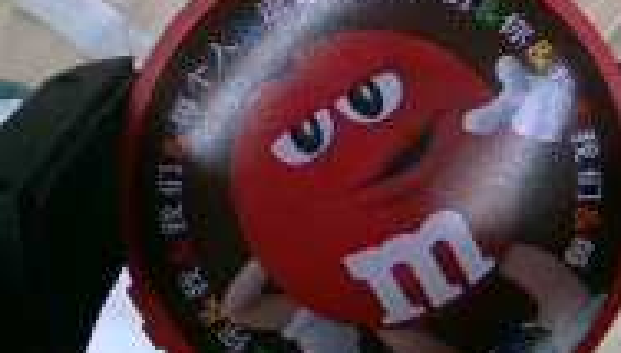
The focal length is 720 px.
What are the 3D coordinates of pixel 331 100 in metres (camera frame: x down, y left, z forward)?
(-0.010, -0.003, 0.088)

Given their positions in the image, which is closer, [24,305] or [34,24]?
[24,305]

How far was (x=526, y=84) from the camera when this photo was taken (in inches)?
3.43

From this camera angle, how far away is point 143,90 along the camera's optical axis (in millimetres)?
91

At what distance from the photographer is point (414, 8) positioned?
3.39 inches

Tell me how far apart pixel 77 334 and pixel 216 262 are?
1.8cm

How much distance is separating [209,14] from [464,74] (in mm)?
32

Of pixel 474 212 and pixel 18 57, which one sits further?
pixel 18 57

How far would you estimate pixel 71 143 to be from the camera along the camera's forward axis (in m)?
0.082

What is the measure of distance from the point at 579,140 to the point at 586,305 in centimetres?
2.0

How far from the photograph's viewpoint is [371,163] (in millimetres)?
89

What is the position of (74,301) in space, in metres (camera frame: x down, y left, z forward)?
(0.014, 0.026, 0.082)

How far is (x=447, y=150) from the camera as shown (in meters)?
0.088

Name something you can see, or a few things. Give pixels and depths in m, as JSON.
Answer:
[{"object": "round red tin", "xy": [381, 186], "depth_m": 0.089}]

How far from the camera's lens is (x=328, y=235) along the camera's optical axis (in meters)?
0.090

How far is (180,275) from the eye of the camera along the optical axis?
0.092 meters
